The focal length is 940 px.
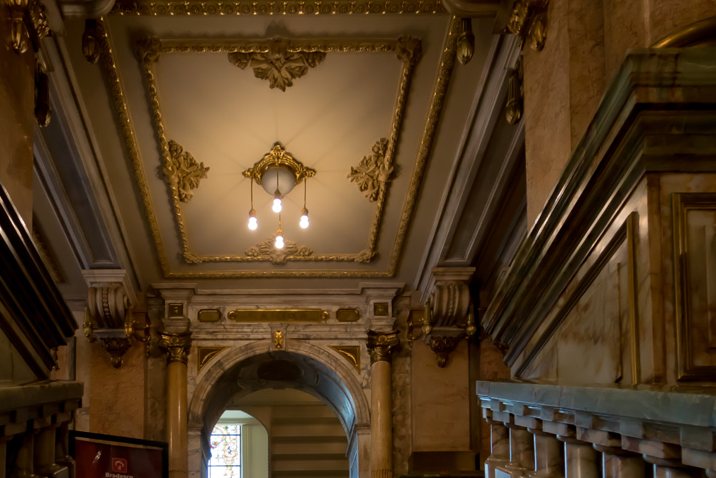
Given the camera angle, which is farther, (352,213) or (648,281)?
(352,213)

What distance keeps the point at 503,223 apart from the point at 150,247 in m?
4.00

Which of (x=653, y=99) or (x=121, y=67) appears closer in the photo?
(x=653, y=99)

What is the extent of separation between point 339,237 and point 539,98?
564 centimetres

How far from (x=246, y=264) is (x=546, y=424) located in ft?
27.2

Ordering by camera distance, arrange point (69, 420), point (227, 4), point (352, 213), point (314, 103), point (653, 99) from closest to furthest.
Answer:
point (653, 99)
point (69, 420)
point (227, 4)
point (314, 103)
point (352, 213)

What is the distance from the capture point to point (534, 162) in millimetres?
5394

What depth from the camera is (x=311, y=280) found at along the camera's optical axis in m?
11.9

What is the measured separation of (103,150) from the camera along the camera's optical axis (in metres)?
8.37

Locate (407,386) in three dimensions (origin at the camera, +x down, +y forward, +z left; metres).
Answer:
(1.93, 12.22, -0.64)

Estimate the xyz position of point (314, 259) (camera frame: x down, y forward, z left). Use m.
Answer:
(0.25, 11.31, 0.53)

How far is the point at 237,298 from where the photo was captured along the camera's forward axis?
12.1 metres

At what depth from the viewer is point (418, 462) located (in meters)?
10.1

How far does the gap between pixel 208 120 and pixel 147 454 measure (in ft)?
9.83

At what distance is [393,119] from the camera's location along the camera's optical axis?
835 centimetres

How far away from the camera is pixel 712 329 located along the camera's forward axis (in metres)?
3.31

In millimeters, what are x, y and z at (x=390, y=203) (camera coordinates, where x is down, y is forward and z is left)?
(-355, 9848, -331)

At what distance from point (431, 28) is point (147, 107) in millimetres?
2483

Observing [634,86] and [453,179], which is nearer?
[634,86]

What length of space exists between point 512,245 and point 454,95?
2.94m

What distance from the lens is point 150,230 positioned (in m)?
10.3

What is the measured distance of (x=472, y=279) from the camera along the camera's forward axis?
11549mm

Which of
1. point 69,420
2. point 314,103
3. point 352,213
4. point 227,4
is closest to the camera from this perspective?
point 69,420
